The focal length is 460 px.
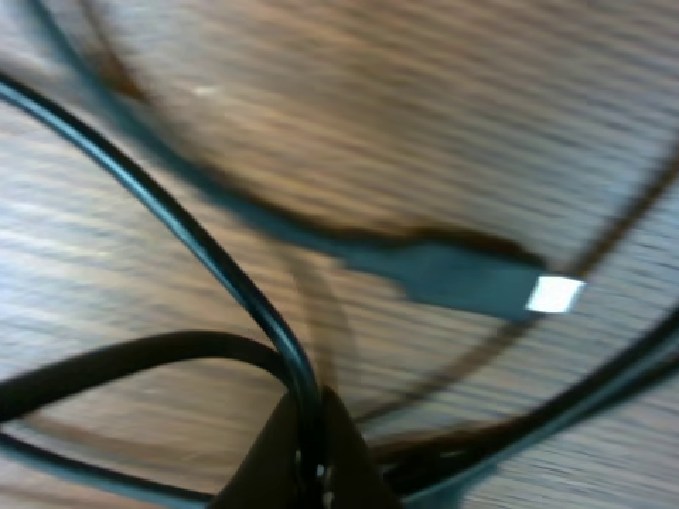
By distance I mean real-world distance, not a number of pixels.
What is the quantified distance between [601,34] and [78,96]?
7.7cm

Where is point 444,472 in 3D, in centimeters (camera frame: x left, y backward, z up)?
(-2.3, -10.1, -4.8)

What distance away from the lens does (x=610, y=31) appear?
0.218ft

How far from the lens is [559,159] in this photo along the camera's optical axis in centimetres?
7.5

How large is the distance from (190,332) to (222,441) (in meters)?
0.030

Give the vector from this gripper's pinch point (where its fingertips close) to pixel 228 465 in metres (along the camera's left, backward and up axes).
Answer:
(0.019, -0.006, -0.013)

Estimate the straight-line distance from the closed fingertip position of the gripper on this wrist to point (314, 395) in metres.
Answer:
0.012

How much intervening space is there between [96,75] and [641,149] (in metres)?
0.084

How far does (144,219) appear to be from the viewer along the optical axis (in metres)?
0.076

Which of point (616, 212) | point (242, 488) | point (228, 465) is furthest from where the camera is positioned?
point (228, 465)

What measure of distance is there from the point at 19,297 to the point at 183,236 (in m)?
0.036

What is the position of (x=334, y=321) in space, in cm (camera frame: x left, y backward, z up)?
(0.1, -8.7, -1.3)

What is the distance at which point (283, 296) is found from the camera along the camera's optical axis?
0.084 meters

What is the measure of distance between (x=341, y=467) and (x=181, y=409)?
0.045m

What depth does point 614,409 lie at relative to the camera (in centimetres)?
10.0

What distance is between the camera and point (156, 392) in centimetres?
9.2

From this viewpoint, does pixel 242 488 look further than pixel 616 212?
No

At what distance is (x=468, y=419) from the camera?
10.0 centimetres

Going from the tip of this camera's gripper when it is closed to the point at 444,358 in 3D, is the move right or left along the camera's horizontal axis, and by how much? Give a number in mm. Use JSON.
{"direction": "right", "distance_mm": 27}

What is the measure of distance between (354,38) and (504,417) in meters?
0.081

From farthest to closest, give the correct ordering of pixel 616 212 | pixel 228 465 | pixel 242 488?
pixel 228 465, pixel 616 212, pixel 242 488

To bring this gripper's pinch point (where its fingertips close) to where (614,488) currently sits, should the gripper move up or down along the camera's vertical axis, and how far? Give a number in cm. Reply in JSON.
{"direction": "down", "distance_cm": 2.2}

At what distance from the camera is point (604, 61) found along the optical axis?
0.068 meters

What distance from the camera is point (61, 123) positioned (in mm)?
67

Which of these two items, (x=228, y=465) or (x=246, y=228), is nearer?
(x=246, y=228)

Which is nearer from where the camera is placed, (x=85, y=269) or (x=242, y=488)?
(x=242, y=488)

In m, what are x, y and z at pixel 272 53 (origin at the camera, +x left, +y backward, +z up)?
(0.010, -0.065, 0.029)
